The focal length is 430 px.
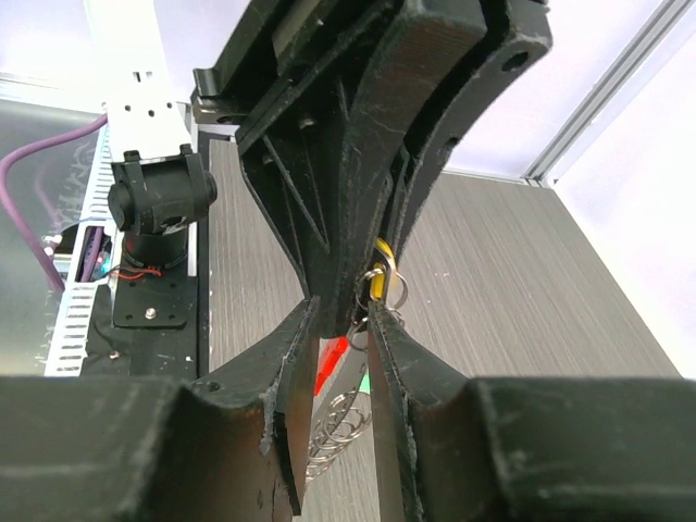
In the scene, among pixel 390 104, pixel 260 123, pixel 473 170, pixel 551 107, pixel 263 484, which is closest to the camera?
pixel 263 484

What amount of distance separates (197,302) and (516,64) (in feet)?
1.39

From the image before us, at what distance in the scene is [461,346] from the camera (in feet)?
1.79

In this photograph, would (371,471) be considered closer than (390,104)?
No

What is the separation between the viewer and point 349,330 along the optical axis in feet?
0.54

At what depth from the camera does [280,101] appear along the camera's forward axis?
0.13 meters

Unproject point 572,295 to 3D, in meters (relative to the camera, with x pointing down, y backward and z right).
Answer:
(0.057, -0.690, 0.364)

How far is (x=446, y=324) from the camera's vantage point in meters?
0.56

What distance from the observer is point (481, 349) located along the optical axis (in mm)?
555

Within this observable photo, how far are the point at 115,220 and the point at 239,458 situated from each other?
0.41 meters

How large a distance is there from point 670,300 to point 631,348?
0.12m

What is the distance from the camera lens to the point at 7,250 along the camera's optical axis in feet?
1.42

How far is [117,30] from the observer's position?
33.6 cm

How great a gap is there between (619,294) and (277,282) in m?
0.60

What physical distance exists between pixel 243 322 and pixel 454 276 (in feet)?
1.04

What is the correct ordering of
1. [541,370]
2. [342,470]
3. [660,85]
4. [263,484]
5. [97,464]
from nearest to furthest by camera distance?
[97,464]
[263,484]
[342,470]
[541,370]
[660,85]

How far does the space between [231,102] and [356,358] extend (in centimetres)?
10.7

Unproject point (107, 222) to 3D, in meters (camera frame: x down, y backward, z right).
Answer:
(-0.045, -0.493, -0.283)

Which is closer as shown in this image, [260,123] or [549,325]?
[260,123]

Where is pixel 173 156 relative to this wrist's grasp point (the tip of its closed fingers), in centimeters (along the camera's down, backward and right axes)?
(-11.1, -22.7, -15.4)

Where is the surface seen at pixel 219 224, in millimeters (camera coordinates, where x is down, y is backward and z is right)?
(-46, -548, -168)

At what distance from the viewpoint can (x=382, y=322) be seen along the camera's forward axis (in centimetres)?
12.0

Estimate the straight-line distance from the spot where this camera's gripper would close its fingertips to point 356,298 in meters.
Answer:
0.008

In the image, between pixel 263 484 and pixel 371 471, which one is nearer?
pixel 263 484

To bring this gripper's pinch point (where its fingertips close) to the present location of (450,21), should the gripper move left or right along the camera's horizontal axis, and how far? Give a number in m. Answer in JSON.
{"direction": "right", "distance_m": 0.025}

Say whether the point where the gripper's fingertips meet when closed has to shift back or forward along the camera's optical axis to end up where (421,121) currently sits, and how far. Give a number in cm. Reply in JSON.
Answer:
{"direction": "back", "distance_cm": 2.2}

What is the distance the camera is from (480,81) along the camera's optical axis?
11.6 cm
